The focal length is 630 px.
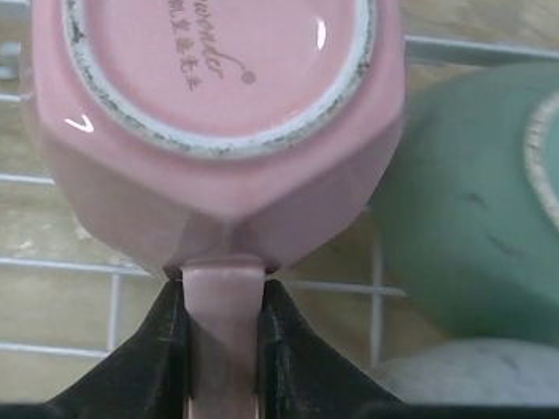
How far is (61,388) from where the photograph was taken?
0.753 feet

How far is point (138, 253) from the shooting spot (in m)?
0.117

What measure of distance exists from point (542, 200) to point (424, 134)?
1.64 inches

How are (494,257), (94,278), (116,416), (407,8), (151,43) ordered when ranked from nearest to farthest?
(116,416), (151,43), (494,257), (94,278), (407,8)

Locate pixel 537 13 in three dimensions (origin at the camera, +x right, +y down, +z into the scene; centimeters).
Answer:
(11.1, -8.4, 27.8)

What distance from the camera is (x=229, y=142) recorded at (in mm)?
93

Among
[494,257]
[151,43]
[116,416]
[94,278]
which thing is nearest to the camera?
[116,416]

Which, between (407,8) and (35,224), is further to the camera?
(407,8)

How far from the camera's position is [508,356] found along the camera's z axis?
14.1 centimetres

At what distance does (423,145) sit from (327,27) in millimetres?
90

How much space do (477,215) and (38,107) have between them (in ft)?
0.375

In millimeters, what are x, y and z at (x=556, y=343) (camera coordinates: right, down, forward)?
(74, 36, 170)

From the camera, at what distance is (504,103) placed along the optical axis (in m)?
0.164

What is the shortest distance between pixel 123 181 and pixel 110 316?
0.153 metres

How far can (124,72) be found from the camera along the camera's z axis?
0.302ft

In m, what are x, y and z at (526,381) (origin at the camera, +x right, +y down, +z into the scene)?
(0.051, 0.036, 0.132)

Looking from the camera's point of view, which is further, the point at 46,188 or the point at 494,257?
the point at 46,188

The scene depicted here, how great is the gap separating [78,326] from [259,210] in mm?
162

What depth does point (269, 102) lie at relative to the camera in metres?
0.095

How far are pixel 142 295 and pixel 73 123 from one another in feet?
0.510

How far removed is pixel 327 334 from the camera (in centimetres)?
24.5

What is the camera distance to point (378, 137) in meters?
0.100
